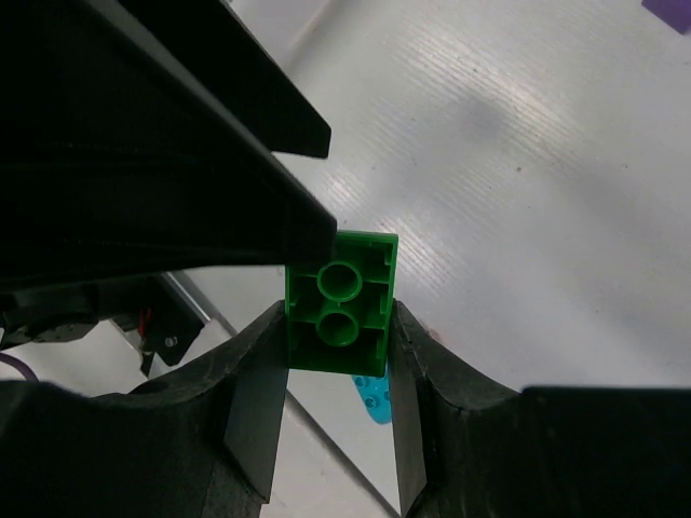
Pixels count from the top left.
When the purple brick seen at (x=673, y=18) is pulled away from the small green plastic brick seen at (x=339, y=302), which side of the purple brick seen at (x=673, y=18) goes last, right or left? left
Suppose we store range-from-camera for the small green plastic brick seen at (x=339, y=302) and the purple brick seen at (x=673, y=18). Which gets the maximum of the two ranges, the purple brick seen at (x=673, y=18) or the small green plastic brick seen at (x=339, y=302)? the purple brick
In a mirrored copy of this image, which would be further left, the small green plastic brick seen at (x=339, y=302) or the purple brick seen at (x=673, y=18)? the purple brick
